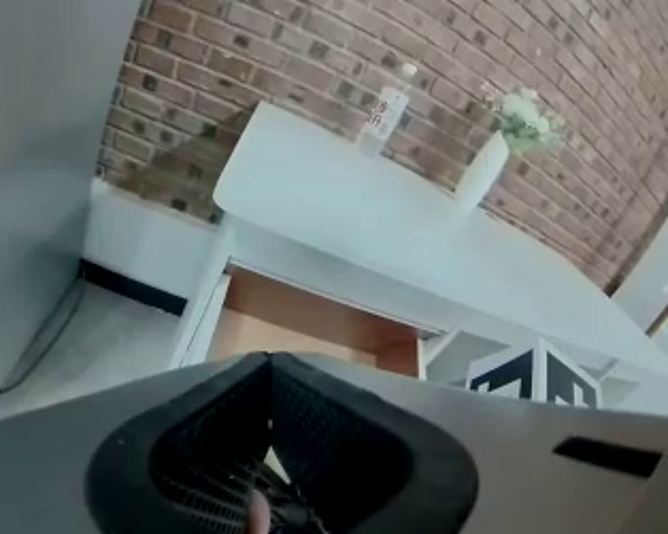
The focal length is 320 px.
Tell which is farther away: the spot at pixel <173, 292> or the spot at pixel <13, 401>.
spot at pixel <173, 292>
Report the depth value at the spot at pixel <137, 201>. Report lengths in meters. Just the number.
0.760
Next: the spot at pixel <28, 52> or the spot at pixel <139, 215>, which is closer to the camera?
spot at pixel <28, 52>
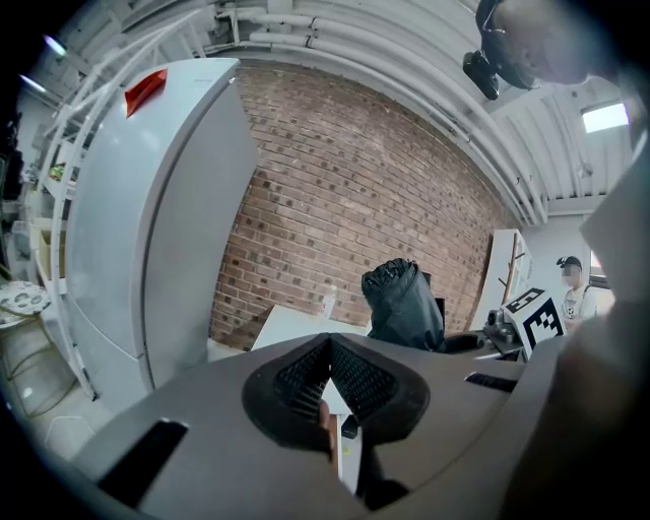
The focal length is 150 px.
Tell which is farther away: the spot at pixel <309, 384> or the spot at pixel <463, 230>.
spot at pixel <463, 230>
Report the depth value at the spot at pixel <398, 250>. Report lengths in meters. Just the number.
0.959
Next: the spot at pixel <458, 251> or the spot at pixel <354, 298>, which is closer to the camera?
spot at pixel <354, 298>
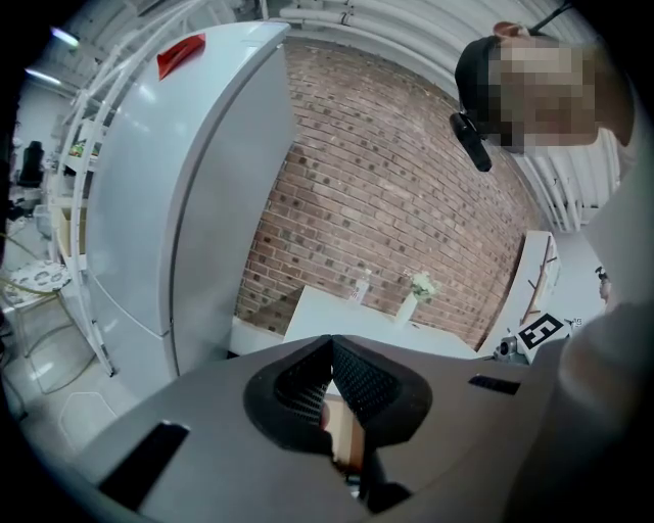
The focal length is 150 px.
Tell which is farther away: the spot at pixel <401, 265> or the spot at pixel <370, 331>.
spot at pixel <401, 265>
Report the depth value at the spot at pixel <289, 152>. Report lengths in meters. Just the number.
0.725
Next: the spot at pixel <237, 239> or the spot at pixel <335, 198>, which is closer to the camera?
spot at pixel <237, 239>
